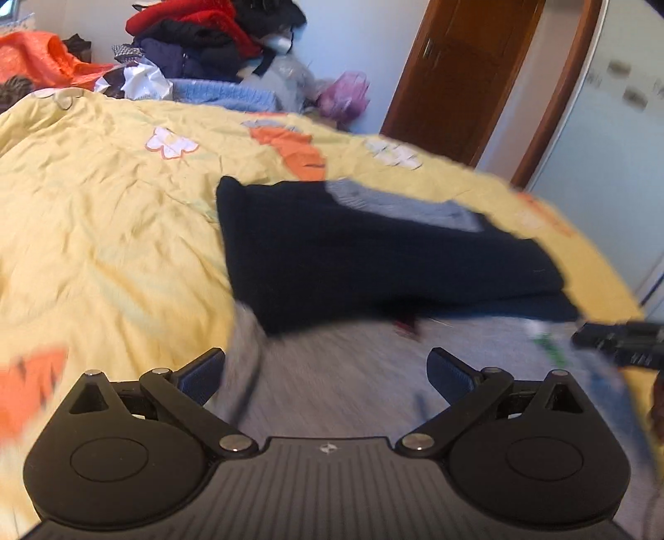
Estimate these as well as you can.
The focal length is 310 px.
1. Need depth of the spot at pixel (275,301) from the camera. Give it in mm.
~180 millimetres
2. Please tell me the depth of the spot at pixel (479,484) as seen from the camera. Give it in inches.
~1.7 inches
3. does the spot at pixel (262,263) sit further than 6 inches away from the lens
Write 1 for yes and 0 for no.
1
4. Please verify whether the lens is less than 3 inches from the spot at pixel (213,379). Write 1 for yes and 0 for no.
0
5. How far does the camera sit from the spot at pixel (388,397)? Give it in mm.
~162 millimetres
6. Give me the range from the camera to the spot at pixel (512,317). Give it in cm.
~25.4 centimetres
